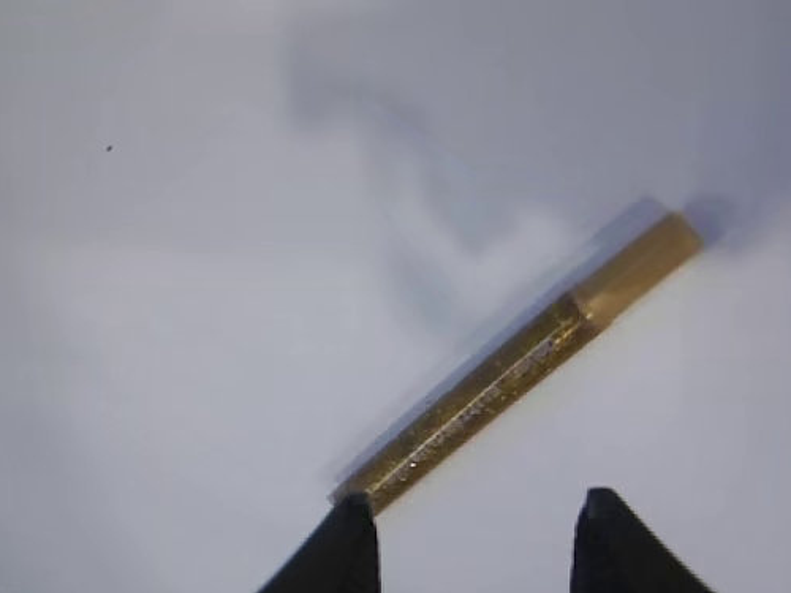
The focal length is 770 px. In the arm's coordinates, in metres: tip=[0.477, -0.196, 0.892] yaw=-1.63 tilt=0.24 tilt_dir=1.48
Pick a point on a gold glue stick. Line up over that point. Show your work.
Gold glue stick: at (516, 366)
Spot straight below the gripper: (550, 303)
Gap right in the picture ≈ -0.008 m
Gap up in the picture ≈ -0.017 m
Picture right, in the arm's axes = (cos(yaw), sin(yaw)) = (cos(-1.63), sin(-1.63)) = (-0.059, -0.998)
Picture up, in the arm's axes = (-sin(yaw), cos(yaw)) = (0.998, -0.059)
Move = gap right × picture right + gap up × picture up = -0.008 × (-0.059, -0.998) + (-0.017) × (0.998, -0.059) = (-0.016, 0.009) m
Target = tip + move = (0.477, -0.196) + (-0.016, 0.009) = (0.461, -0.187) m
Length of the move = √((-0.016)² + 0.009²) = 0.018 m
Lined up before the move (within 0.02 m)? 0.018 < 0.02, so yes
